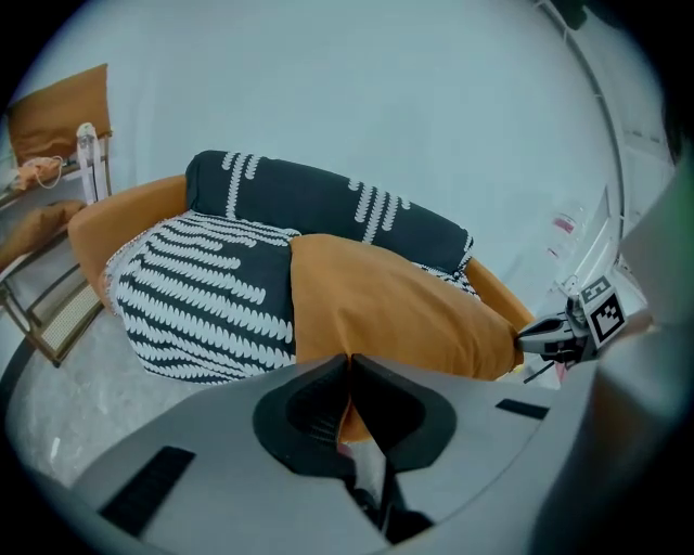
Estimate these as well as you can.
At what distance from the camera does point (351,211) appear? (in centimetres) 72.0 centimetres
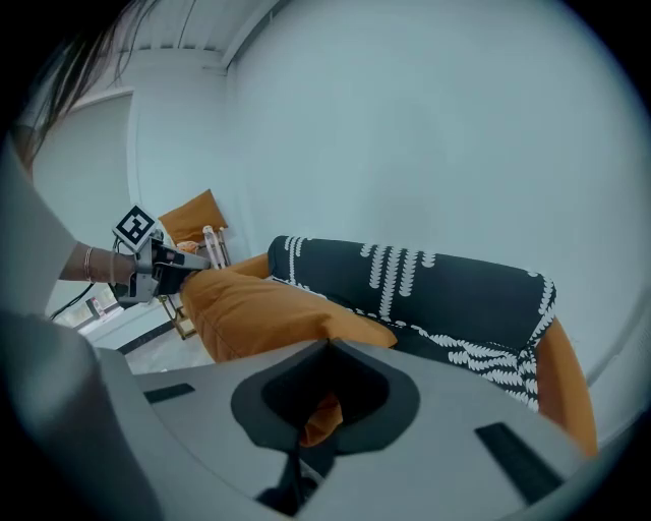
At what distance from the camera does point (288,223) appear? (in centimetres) 107.8 centimetres
